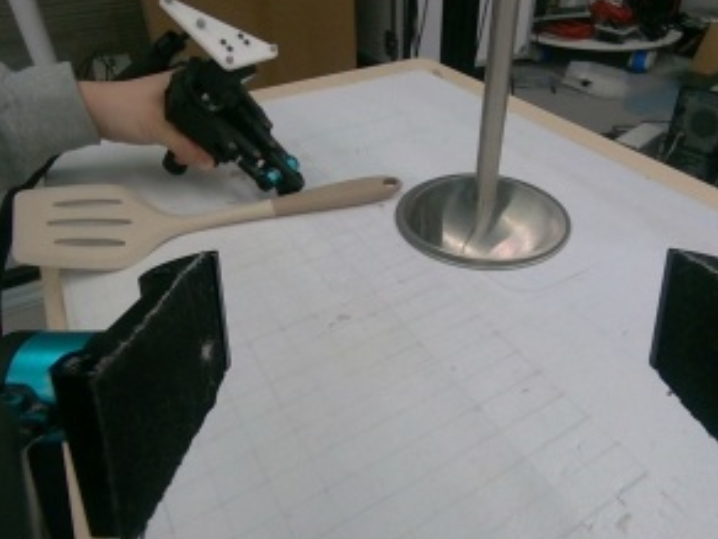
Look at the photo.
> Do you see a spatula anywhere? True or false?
True
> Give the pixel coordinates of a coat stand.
I don't see the coat stand anywhere in the frame.
